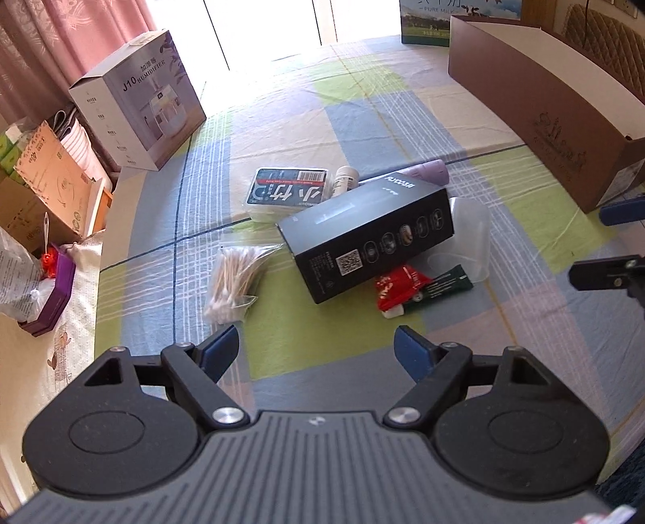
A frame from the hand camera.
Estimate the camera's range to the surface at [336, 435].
The camera is 2.2 inches from the surface at [336, 435].

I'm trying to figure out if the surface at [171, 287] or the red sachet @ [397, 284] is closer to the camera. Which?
The red sachet @ [397, 284] is closer to the camera.

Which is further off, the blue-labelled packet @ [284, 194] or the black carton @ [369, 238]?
It would be the blue-labelled packet.

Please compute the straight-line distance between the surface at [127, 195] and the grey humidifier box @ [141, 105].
Best guess: 5.4 inches.

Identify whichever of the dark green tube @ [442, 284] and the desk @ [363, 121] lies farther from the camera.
Looks like the desk.

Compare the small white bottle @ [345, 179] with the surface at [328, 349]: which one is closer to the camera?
The surface at [328, 349] is in front.

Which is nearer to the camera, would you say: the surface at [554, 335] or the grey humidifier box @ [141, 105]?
That's the surface at [554, 335].

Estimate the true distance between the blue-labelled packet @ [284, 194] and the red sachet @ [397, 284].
About 5.5 inches.

